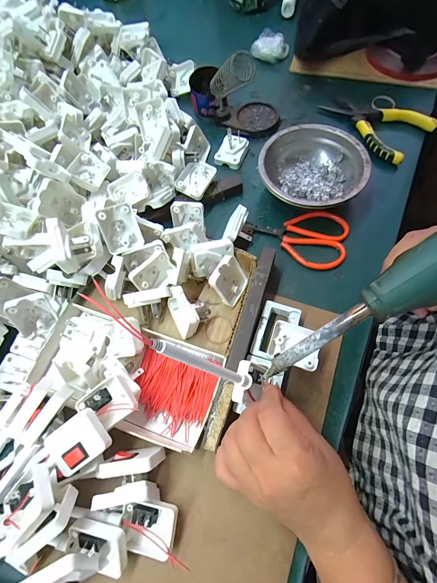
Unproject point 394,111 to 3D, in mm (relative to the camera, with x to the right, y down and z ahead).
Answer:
(241, -245, 399)

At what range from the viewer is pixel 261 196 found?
396 mm

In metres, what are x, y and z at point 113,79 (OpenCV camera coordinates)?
(-0.161, -0.325, 0.469)

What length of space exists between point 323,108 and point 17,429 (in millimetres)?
535

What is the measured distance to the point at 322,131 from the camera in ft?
1.227

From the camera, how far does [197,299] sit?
13.24 inches

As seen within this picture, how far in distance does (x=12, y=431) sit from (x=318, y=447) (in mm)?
255

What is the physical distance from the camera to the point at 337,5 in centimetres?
41.4

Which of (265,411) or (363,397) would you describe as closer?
(265,411)

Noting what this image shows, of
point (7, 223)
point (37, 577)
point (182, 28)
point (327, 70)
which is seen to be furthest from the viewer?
point (182, 28)

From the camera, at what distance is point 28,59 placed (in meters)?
0.449

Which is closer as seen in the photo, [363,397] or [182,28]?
[363,397]

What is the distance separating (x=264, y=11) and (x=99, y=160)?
1.375 ft

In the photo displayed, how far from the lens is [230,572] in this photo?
0.240 m

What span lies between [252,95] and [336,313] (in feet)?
1.210

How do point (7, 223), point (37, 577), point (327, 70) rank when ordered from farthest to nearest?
1. point (327, 70)
2. point (7, 223)
3. point (37, 577)

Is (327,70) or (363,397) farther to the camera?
(327,70)

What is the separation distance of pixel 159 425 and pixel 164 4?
835mm

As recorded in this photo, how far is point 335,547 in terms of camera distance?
0.668 feet

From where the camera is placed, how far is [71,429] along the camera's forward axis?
0.800 ft

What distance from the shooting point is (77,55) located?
46.6 centimetres

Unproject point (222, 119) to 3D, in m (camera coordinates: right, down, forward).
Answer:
(0.007, -0.252, 0.438)

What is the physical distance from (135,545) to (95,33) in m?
0.693
